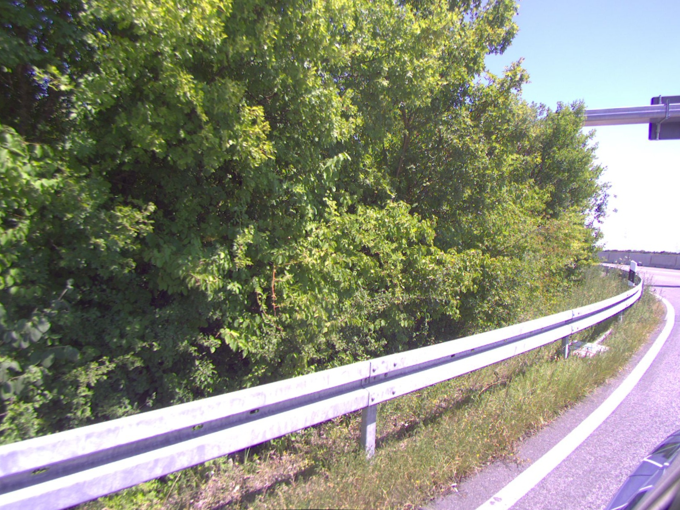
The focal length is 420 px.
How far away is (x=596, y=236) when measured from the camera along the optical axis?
45.3 feet

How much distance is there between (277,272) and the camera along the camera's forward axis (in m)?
3.43

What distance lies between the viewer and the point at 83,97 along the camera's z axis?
2271 millimetres

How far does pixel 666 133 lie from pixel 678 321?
15.4 meters

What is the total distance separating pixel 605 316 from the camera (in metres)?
7.89

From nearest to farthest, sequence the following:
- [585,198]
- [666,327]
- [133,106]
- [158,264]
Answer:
[133,106] → [158,264] → [666,327] → [585,198]

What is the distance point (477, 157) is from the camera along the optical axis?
286 inches

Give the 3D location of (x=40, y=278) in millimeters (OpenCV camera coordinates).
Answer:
(-1909, 143, 2593)

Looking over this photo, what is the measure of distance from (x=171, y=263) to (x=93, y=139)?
902 millimetres

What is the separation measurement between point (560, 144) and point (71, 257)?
15.0 metres

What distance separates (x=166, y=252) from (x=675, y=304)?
1442 cm

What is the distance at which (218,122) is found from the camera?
2.55 meters

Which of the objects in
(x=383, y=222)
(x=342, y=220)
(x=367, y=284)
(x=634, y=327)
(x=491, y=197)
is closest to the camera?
(x=342, y=220)

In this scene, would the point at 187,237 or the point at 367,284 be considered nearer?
the point at 187,237

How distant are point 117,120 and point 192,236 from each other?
3.23 feet

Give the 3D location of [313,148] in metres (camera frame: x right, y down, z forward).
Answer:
(-0.22, -0.85, 3.47)

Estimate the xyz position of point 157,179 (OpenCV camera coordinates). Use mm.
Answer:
(-1470, -582, 3321)

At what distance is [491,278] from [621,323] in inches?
139

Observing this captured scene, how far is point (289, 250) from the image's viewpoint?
333 centimetres

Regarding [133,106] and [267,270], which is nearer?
[133,106]

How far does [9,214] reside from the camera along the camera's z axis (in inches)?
99.0

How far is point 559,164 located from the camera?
14008 millimetres
